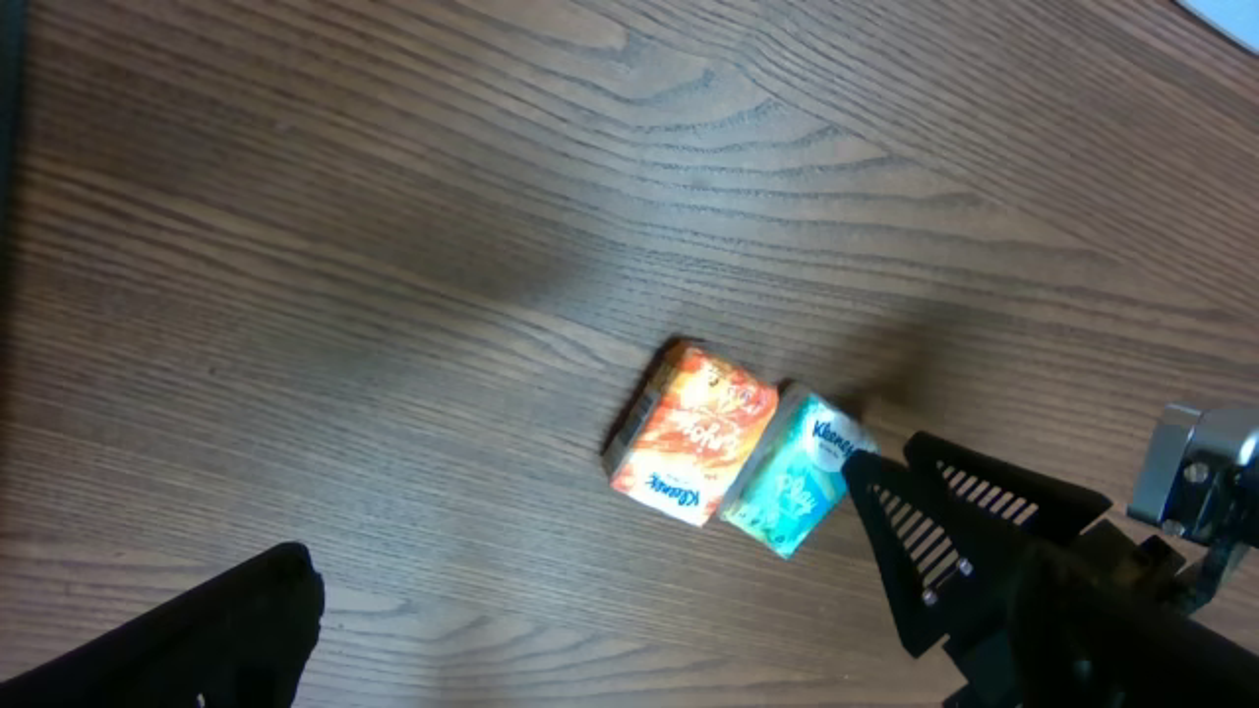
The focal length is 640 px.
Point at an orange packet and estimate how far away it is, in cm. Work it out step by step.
Position in the image: (683, 441)
Edge pixels: (647, 505), (730, 362)
Span in pixels = √((730 − 647)² + (505 − 362)²) = 165 px
Real span ≈ 7.6 cm
Distance = focal length × real span / span in pixels = 640 × 7.6 / 165 = 29.5 cm
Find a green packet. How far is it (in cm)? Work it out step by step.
Position in the image: (789, 488)
Edge pixels: (756, 537), (836, 412)
Span in pixels = √((836 − 756)² + (537 − 412)²) = 148 px
Real span ≈ 7.2 cm
Distance = focal length × real span / span in pixels = 640 × 7.2 / 148 = 31.1 cm
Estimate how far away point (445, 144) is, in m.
0.256
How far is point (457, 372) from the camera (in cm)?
28.7
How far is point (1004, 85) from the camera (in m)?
0.289
